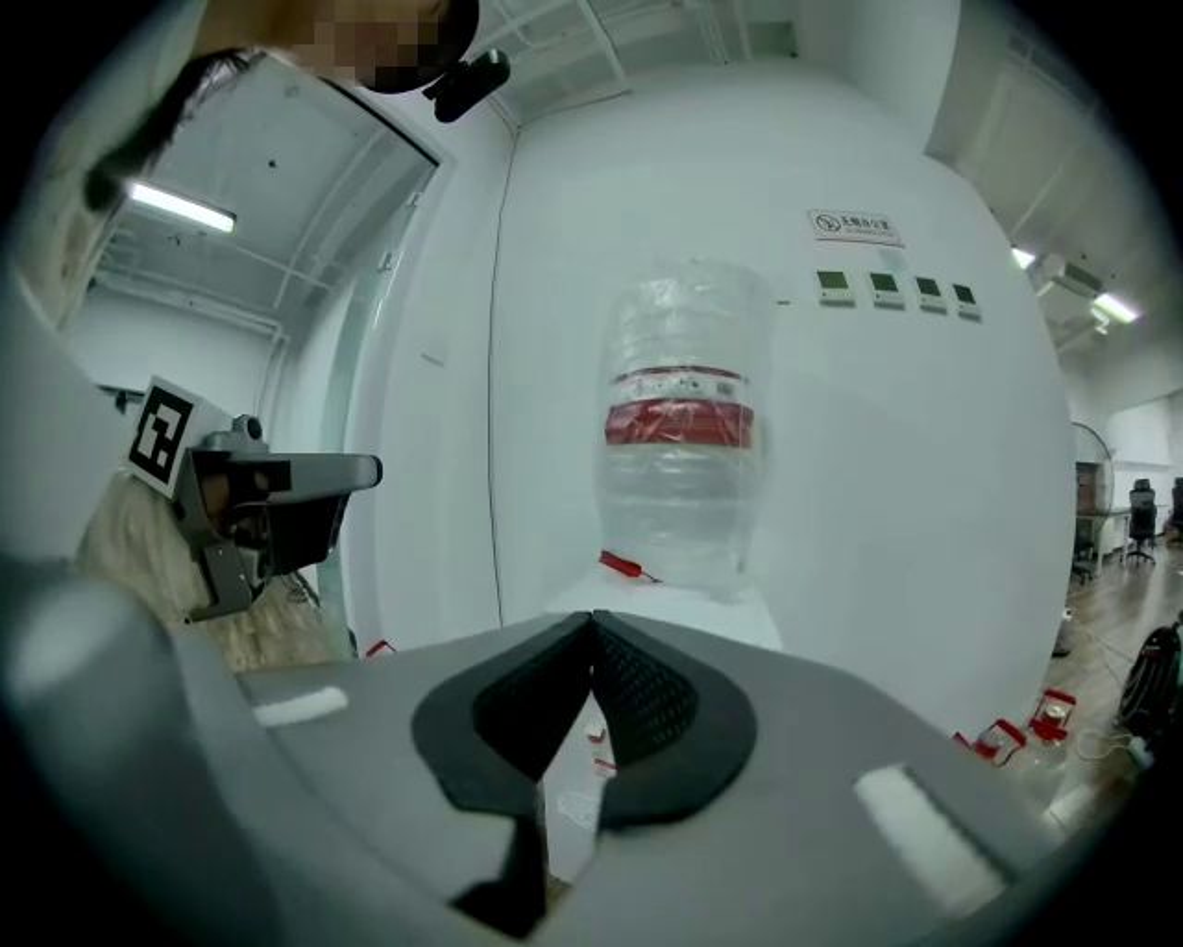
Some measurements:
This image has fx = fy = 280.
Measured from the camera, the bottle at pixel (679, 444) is 0.336m away.
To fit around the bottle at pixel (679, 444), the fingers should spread 0.215m.
